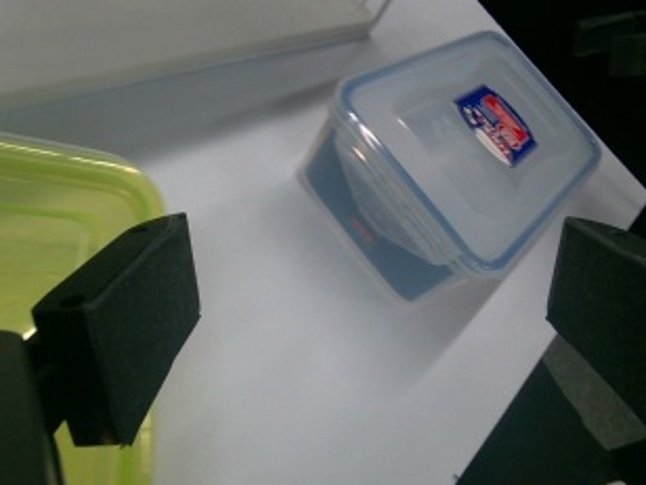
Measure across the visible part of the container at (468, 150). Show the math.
Actual span ~ 12.1 cm
Edges: (376, 70), (538, 232)
Span in the image = sqrt((538 - 376)**2 + (232 - 70)**2) = 229 px
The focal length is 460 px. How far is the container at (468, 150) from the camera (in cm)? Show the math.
Distance = focal length * actual span / span in the image = 460 * 12.1 / 229 = 24.3 cm
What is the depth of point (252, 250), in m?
0.238
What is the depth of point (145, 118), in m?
0.244
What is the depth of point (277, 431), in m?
0.203
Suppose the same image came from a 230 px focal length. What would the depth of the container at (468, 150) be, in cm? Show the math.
Distance = focal length * actual span / span in the image = 230 * 12.1 / 229 = 12.2 cm
